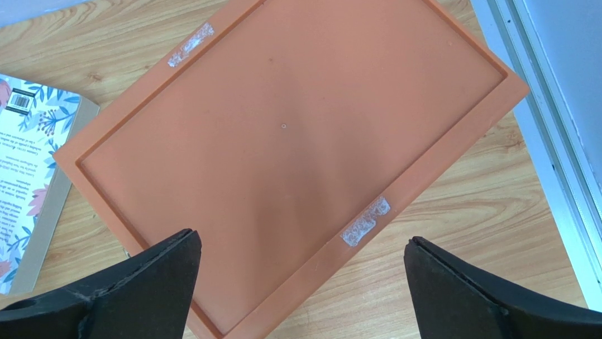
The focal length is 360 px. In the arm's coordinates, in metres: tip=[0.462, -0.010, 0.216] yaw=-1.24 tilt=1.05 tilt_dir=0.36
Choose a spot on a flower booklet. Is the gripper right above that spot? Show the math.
Flower booklet: at (16, 118)
Going straight down, the gripper lands at: (308, 246)
Gap right in the image ≈ -0.295 m
Gap up in the image ≈ 0.131 m
Image right, in the arm's axes = (cos(yaw), sin(yaw)) = (cos(-1.24), sin(-1.24)) = (0.325, -0.946)
Image up, in the arm's axes = (-sin(yaw), cos(yaw)) = (0.946, 0.325)
Move = gap right * image right + gap up * image up = -0.295 * (0.325, -0.946) + 0.131 * (0.946, 0.325) = (0.028, 0.322) m
Target = tip + move = (0.462, -0.010) + (0.028, 0.322) = (0.490, 0.312) m
Length of the move = sqrt(0.028^2 + 0.322^2) = 0.323 m
Lined up (within 0.02 m)? 0.323 >= 0.02, so no
